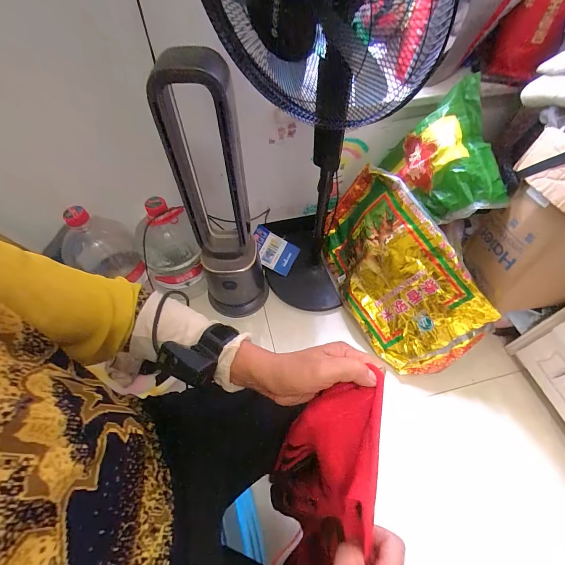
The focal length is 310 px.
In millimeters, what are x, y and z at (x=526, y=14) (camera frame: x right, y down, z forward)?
(733, -803, 931)

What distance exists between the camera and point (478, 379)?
1.044 metres

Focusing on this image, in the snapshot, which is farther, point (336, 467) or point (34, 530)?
point (336, 467)

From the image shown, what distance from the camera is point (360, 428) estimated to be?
0.996 ft

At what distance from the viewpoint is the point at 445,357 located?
0.986 m

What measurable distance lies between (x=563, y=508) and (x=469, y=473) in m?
0.230

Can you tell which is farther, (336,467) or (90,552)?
(336,467)

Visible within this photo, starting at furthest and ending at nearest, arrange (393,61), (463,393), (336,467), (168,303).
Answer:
(463,393) → (393,61) → (168,303) → (336,467)

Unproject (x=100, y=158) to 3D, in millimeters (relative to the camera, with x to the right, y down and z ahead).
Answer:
(-573, -391, 976)

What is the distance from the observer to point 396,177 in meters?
1.038

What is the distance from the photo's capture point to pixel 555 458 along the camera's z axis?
0.924 meters

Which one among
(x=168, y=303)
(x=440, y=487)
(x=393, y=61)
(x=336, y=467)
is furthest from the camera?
(x=440, y=487)

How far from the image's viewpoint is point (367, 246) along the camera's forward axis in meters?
1.109

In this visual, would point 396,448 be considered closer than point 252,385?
No

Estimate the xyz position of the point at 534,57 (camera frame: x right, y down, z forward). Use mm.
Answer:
(827, -736, 1015)

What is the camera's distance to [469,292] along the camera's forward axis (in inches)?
36.45

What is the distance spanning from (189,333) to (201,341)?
0.020 m

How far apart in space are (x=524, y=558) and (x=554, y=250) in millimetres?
767

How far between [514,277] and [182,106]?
0.962 m

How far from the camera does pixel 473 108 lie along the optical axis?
0.921 m

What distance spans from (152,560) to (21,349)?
0.226 meters

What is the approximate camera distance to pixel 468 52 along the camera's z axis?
100.0cm

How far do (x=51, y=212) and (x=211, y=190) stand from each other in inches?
21.31
